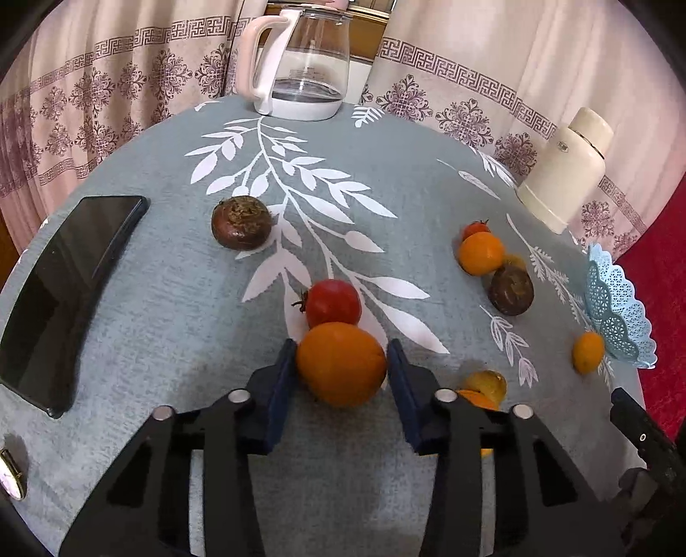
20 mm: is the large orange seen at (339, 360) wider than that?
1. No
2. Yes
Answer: 2
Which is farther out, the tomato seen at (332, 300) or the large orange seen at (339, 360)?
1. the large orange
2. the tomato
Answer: 2
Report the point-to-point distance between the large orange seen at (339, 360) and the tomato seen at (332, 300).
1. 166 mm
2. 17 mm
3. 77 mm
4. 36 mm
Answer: 4
